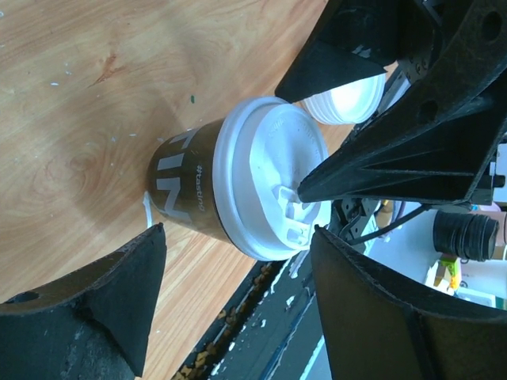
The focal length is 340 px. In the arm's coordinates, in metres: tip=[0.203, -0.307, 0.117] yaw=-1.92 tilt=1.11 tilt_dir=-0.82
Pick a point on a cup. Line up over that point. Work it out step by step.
Cup: pixel (226, 172)
Spot straight below the gripper: (125, 221)
Error right in the picture ~ 0.002 m
Error up in the picture ~ 0.027 m
Picture right, in the arm's axes = (cos(yaw), sin(yaw)) = (cos(-1.92), sin(-1.92)) = (-0.342, -0.940)
Picture up, in the arm's axes = (-sin(yaw), cos(yaw)) = (0.940, -0.342)
Move = error right * picture right + error up * picture up = 0.002 * (-0.342, -0.940) + 0.027 * (0.940, -0.342) = (0.025, -0.011) m
Target = tip + move = (0.203, -0.307) + (0.025, -0.011) = (0.228, -0.318) m
Distance to move = sqrt(0.025**2 + (-0.011)**2) = 0.027 m
Lined up to begin with (within 0.02 m)? 0.027 >= 0.02, so no
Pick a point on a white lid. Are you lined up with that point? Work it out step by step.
White lid: pixel (271, 146)
Spot straight below the gripper: (125, 221)
Error right in the picture ~ 0.024 m
Error up in the picture ~ 0.042 m
Picture right, in the arm's axes = (cos(yaw), sin(yaw)) = (cos(-1.92), sin(-1.92)) = (-0.342, -0.940)
Picture up, in the arm's axes = (-sin(yaw), cos(yaw)) = (0.940, -0.342)
Move = error right * picture right + error up * picture up = 0.024 * (-0.342, -0.940) + 0.042 * (0.940, -0.342) = (0.031, -0.037) m
Target = tip + move = (0.203, -0.307) + (0.031, -0.037) = (0.234, -0.344) m
Distance to move = sqrt(0.031**2 + (-0.037)**2) = 0.048 m
Lined up (within 0.02 m)? 0.048 >= 0.02, so no
